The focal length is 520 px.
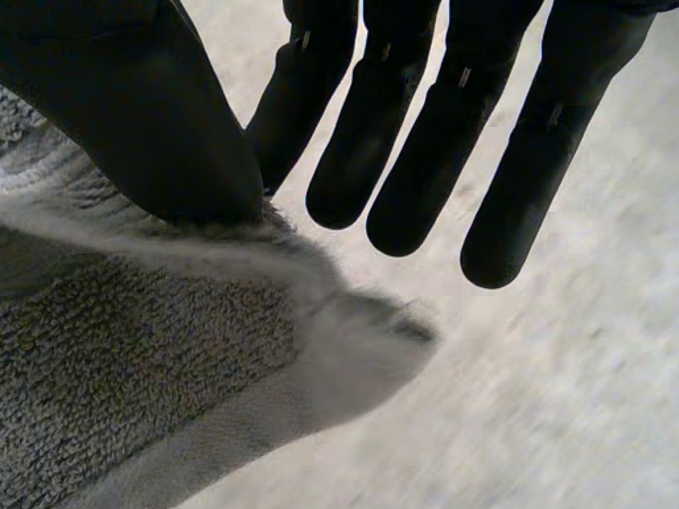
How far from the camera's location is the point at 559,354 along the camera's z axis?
2.092ft

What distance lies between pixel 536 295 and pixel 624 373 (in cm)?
16.0

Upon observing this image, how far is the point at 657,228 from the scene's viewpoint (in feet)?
2.416

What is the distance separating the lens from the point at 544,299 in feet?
2.123

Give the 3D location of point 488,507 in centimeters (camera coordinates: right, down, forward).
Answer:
(16.4, 27.8, 56.4)

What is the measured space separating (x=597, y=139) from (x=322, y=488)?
586 mm

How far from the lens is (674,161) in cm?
77.5

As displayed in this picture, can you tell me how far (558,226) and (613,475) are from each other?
0.314 meters

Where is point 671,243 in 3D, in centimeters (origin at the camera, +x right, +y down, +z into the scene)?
(47.1, -1.5, 74.1)

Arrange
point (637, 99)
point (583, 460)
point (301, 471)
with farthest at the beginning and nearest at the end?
point (637, 99), point (583, 460), point (301, 471)

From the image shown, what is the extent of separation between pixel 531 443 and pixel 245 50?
0.543 metres

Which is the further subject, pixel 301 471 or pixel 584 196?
pixel 584 196

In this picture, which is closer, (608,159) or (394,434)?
(394,434)

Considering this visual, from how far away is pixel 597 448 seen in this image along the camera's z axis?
629 mm

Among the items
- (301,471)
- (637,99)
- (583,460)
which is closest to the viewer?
(301,471)

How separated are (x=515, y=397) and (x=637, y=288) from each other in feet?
0.819

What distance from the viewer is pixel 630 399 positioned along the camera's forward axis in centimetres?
66.1

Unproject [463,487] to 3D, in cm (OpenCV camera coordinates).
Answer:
(13.4, 25.3, 55.9)

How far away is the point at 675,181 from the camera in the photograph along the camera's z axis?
2.520 feet

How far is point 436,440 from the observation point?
55.9cm

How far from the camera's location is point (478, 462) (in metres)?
0.571

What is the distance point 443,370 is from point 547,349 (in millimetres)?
149

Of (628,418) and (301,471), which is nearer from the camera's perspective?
(301,471)
